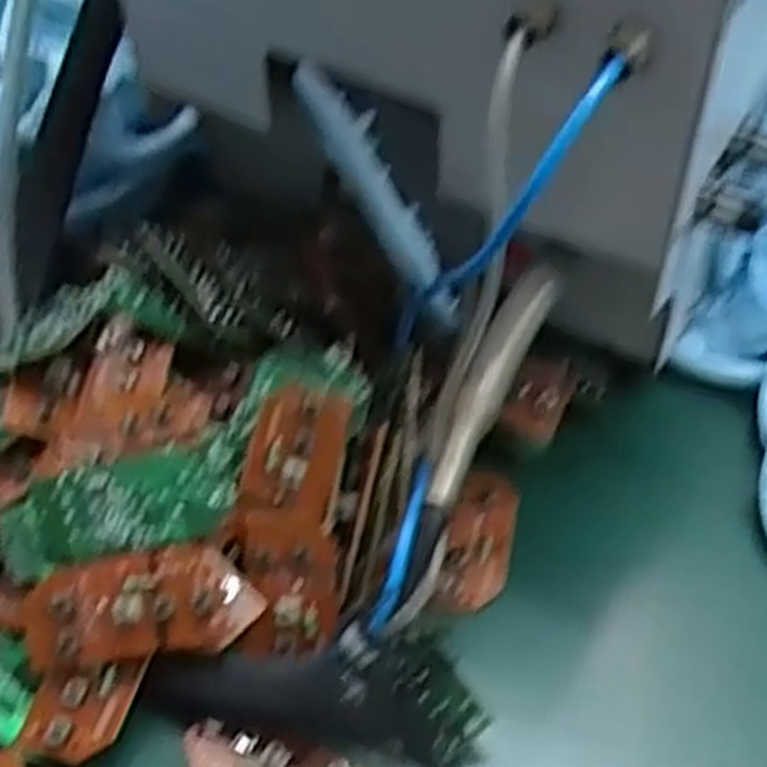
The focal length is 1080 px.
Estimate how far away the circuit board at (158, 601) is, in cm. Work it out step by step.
Opposite edges: (21, 626), (264, 597)
Physical span ≈ 7.6 cm
Span in the image = √((264 − 21)² + (626 − 597)²) = 245 px
Depth = focal length × physical span / span in the image = 1080 × 7.6 / 245 = 33.5 cm
